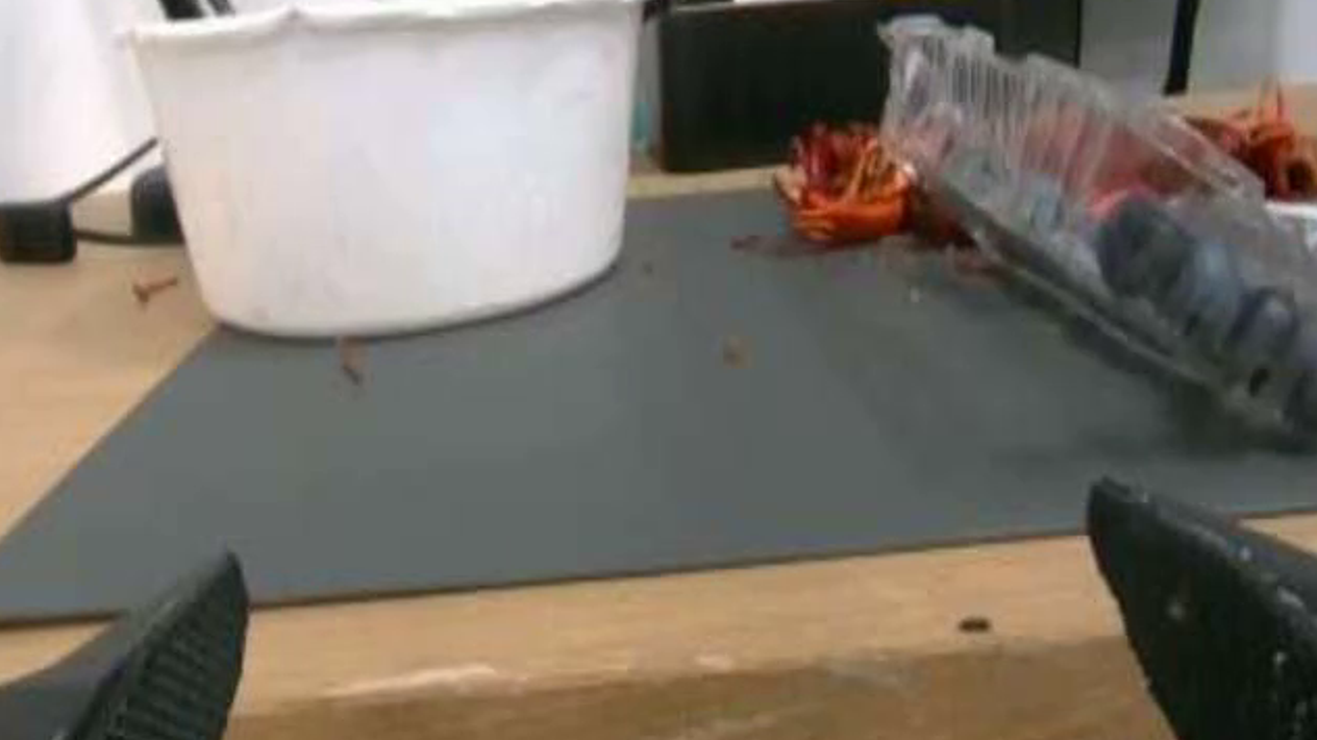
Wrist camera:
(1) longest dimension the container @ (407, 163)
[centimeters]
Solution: 18.2cm
